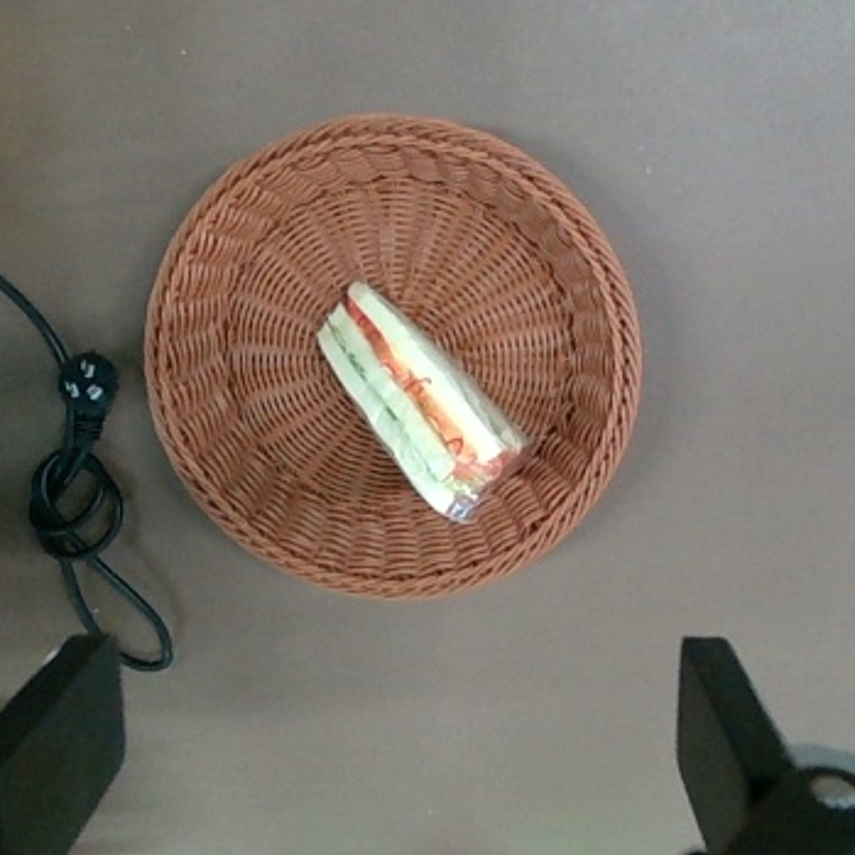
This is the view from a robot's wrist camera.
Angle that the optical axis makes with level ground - 72 degrees
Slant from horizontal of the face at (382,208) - 2 degrees
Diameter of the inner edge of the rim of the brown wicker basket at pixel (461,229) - 27 cm
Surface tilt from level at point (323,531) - 53 degrees
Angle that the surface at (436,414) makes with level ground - 46 degrees
